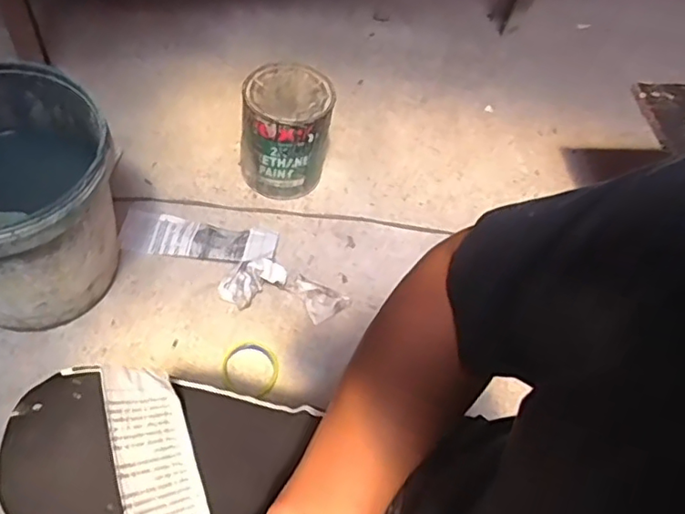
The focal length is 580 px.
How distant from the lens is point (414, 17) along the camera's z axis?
1452 mm

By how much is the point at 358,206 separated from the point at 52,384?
2.553 feet

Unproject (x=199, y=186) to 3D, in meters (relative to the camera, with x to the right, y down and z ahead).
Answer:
(-0.281, -0.139, 1.109)

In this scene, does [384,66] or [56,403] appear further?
[384,66]

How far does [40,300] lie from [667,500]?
792mm

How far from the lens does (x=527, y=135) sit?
1.34m

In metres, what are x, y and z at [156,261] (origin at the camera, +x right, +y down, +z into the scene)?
(-0.329, 0.007, 0.998)

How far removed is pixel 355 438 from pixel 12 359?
2.377ft

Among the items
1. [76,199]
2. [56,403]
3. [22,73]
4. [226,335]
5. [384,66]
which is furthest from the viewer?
[384,66]

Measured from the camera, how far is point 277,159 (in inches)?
40.86

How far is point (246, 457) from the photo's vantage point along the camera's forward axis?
1.463 feet

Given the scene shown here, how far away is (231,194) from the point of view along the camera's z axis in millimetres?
1114

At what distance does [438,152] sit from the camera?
4.117 ft

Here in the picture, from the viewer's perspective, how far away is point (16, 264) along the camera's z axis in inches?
28.19

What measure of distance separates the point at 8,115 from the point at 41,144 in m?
0.07

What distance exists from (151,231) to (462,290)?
31.17 inches

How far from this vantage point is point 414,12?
1.45m

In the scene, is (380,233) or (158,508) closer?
(158,508)

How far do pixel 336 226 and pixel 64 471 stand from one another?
2.504 feet

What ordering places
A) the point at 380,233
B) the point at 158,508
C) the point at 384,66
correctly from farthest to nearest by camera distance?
1. the point at 384,66
2. the point at 380,233
3. the point at 158,508

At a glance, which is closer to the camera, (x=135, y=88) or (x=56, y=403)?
(x=56, y=403)

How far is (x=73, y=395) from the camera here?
1.367ft

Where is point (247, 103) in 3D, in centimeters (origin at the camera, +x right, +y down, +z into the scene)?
(-16.6, -26.8, 97.9)
